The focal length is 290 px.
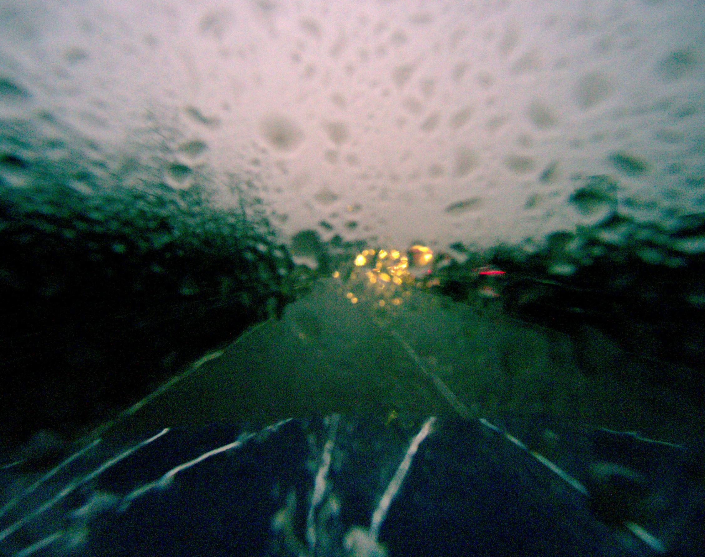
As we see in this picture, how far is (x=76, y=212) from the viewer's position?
16765 millimetres

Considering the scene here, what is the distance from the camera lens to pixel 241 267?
36.6 metres

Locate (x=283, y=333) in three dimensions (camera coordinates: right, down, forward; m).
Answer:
(-1.90, 1.50, 7.66)

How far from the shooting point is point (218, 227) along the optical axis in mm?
62465

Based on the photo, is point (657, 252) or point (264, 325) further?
point (657, 252)

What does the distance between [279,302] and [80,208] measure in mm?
14477

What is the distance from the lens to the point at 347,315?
10517 millimetres

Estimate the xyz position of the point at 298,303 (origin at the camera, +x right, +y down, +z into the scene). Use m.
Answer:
(-2.80, 1.31, 14.57)

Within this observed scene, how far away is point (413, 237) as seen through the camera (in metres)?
3.41

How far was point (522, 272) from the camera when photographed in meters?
33.9

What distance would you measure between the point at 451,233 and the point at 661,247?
2482cm

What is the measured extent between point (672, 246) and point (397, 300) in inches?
701

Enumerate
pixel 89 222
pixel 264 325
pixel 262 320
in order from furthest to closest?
1. pixel 89 222
2. pixel 262 320
3. pixel 264 325

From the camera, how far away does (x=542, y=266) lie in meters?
31.9

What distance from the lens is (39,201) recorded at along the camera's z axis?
1565 centimetres

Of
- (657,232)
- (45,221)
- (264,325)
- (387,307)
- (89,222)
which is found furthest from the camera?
(657,232)

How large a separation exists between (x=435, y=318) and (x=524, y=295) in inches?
122

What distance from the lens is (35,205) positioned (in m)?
15.6

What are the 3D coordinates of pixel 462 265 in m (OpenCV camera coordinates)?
(23.16, -2.70, 62.13)

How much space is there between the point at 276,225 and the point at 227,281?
12.2m

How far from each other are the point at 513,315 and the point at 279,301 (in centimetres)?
1115

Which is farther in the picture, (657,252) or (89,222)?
(657,252)

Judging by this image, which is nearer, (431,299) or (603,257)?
(431,299)
